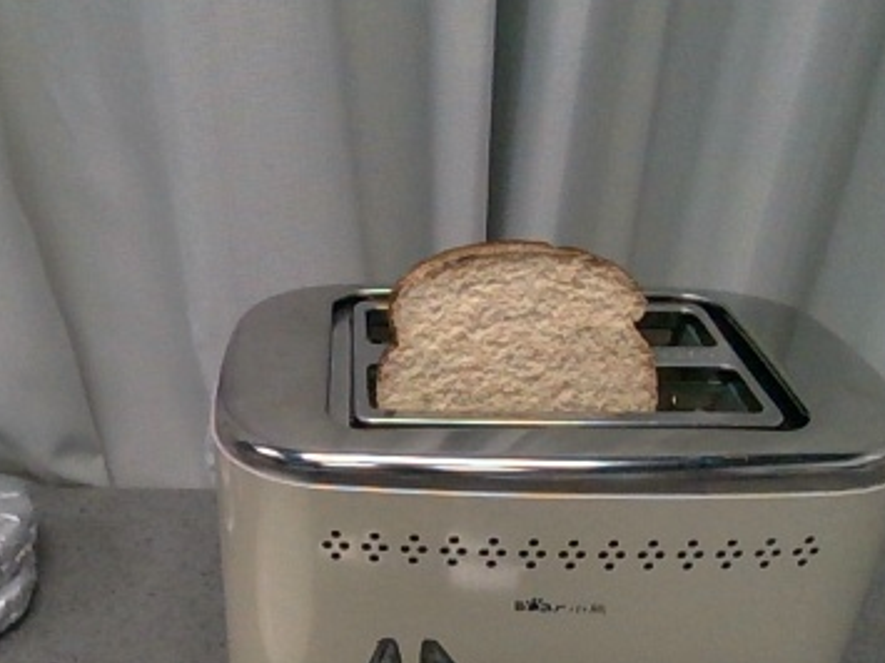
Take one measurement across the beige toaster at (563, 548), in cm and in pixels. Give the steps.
Real size ≈ 23.3 cm
Opposite edges: (220, 542), (878, 555)
Size in pixels = √((878 - 220)² + (555 - 542)²) = 658 px
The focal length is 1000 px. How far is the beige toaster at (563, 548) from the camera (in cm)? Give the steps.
Distance = focal length × real size / size in pixels = 1000 × 23.3 / 658 = 35.4 cm
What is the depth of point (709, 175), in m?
0.544
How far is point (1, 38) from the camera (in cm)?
51.3
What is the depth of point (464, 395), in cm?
36.1
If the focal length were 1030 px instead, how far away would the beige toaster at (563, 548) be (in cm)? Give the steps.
Distance = focal length × real size / size in pixels = 1030 × 23.3 / 658 = 36.5 cm
